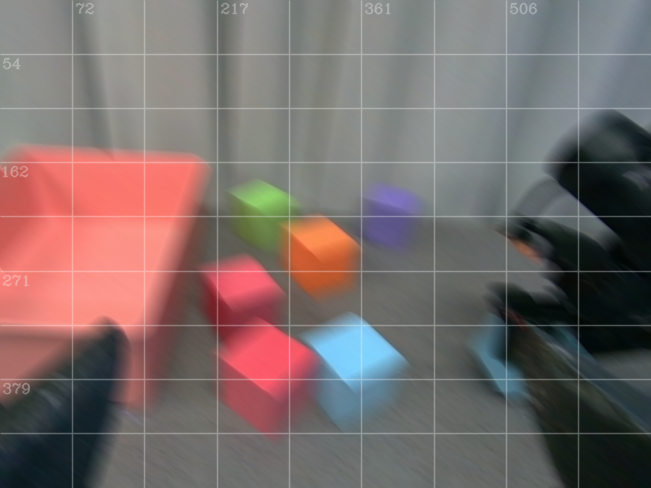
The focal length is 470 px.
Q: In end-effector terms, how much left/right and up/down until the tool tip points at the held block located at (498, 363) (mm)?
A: 199 right / 237 down
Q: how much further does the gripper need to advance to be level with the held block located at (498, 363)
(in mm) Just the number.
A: 245
